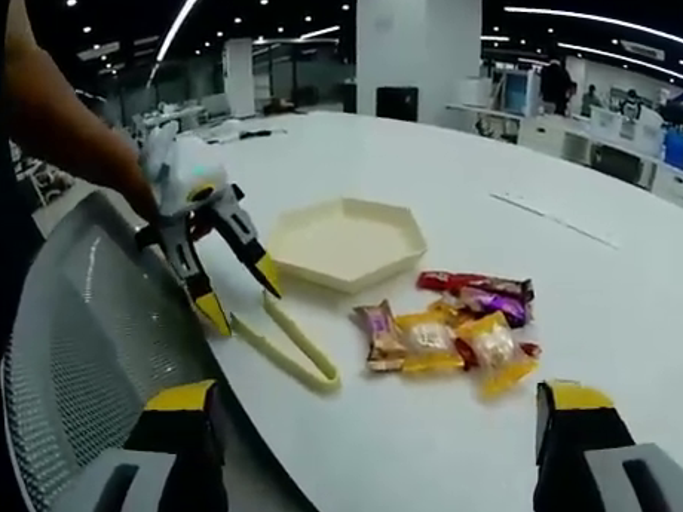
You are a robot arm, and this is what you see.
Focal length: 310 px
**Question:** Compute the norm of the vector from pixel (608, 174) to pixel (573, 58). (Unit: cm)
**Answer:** Approximately 405.6 cm.

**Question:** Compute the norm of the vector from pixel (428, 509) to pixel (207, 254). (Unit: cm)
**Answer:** Approximately 42.6 cm.

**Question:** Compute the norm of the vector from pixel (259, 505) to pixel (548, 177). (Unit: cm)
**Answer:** Approximately 92.4 cm.

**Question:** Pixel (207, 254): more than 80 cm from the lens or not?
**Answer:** No.

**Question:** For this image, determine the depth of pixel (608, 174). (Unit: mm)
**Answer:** Approximately 2261 mm.

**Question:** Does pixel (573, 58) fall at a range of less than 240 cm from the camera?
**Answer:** No.

